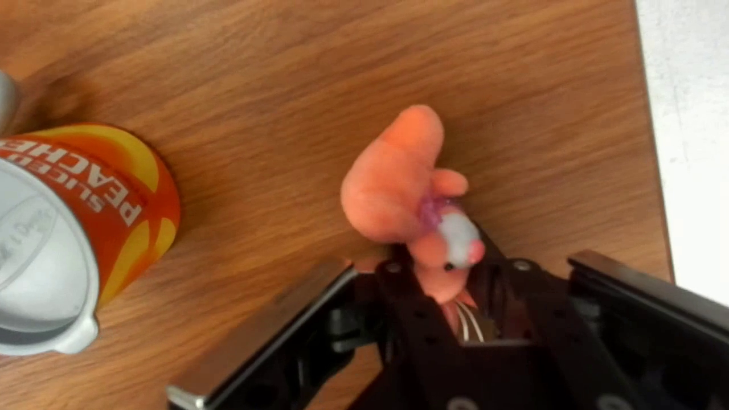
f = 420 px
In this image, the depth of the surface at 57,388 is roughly 0.212 meters.
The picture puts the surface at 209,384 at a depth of 0.083 meters.
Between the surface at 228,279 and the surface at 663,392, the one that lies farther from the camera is the surface at 228,279.
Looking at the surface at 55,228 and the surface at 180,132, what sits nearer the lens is the surface at 55,228.
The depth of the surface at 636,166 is 0.162 meters.
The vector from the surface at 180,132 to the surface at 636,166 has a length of 0.179 meters.
